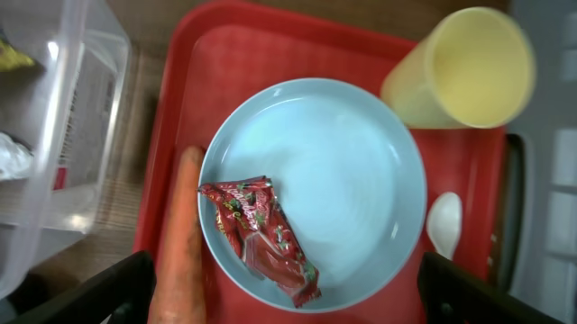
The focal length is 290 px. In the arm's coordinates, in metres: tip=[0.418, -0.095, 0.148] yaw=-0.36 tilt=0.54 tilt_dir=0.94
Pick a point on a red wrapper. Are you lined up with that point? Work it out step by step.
Red wrapper: pixel (262, 238)
Where the gripper would land: (261, 217)
Error right in the picture ≈ 0.002 m
Error up in the picture ≈ -0.015 m
Picture right, in the arm's axes = (cos(yaw), sin(yaw)) = (cos(-0.36), sin(-0.36)) = (0.936, -0.352)
Picture up, in the arm's axes = (-sin(yaw), cos(yaw)) = (0.352, 0.936)
Move = error right × picture right + error up × picture up = 0.002 × (0.936, -0.352) + (-0.015) × (0.352, 0.936) = (-0.003, -0.015) m
Goal = tip + move = (0.418, -0.095) + (-0.003, -0.015) = (0.415, -0.110) m
Length of the move = √((-0.003)² + (-0.015)²) = 0.015 m
Lined up (within 0.02 m)? 0.015 < 0.02, so yes
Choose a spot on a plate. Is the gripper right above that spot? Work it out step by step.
Plate: pixel (352, 181)
Where the gripper would land: (261, 217)
Error right in the picture ≈ 0.079 m
Error up in the picture ≈ 0.029 m
Picture right, in the arm's axes = (cos(yaw), sin(yaw)) = (cos(-0.36), sin(-0.36)) = (0.936, -0.352)
Picture up, in the arm's axes = (-sin(yaw), cos(yaw)) = (0.352, 0.936)
Move = error right × picture right + error up × picture up = 0.079 × (0.936, -0.352) + 0.029 × (0.352, 0.936) = (0.084, -0.001) m
Goal = tip + move = (0.418, -0.095) + (0.084, -0.001) = (0.502, -0.096) m
Length of the move = √(0.084² + (-0.001)²) = 0.084 m
Lined up (within 0.02 m)? 0.084 ≥ 0.02, so no
